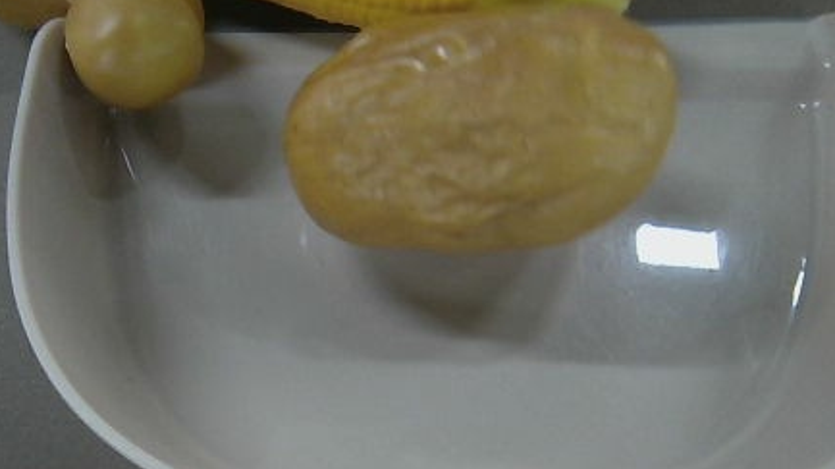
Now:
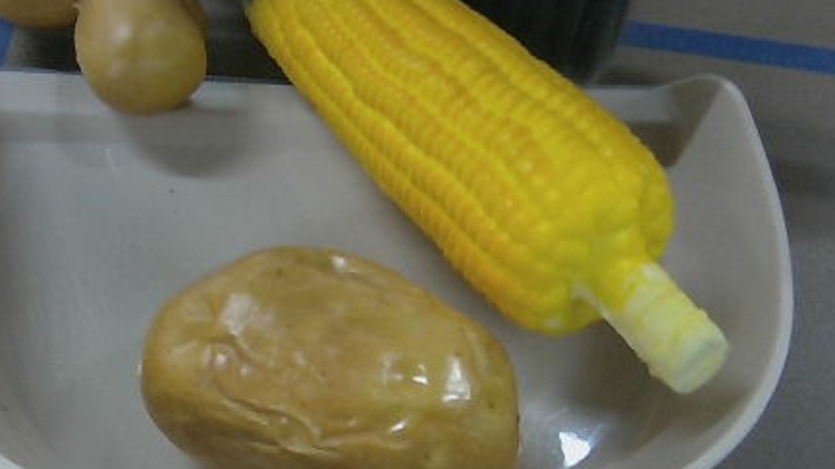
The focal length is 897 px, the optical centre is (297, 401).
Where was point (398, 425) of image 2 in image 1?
moved
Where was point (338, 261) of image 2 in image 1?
moved
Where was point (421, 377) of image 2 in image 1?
moved
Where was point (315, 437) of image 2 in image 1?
moved
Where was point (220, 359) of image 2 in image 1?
moved
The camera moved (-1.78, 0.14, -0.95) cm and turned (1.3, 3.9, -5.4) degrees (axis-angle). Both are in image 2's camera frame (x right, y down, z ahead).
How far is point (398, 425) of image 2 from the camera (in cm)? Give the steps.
Match in image 1: it moved, so can't triangulate
Depth ≈ 19.9 cm
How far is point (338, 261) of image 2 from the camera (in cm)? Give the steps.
Match in image 1: it moved, so can't triangulate
Depth ≈ 21.7 cm
